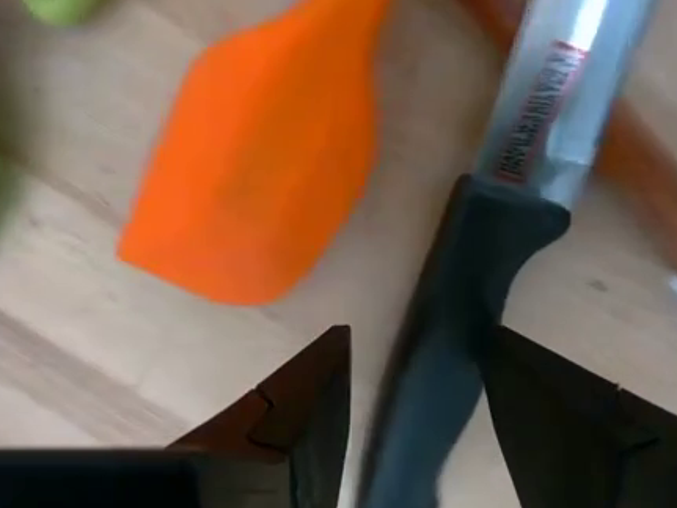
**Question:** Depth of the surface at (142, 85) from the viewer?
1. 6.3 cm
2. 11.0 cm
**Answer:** 2

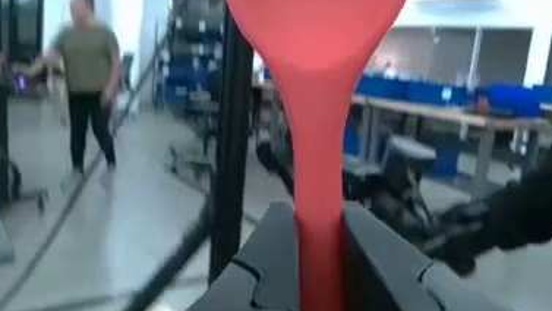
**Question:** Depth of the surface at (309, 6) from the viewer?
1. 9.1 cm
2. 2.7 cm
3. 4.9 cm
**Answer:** 1

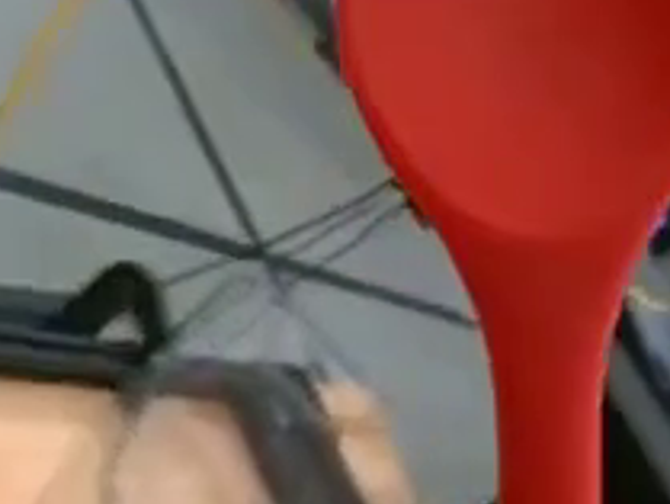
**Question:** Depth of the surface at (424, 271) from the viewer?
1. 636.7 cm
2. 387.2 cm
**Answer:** 2

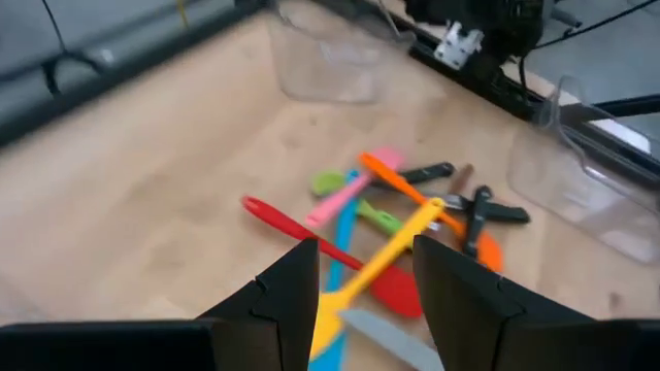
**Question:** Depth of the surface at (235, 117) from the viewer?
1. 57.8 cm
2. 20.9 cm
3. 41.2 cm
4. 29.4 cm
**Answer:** 3

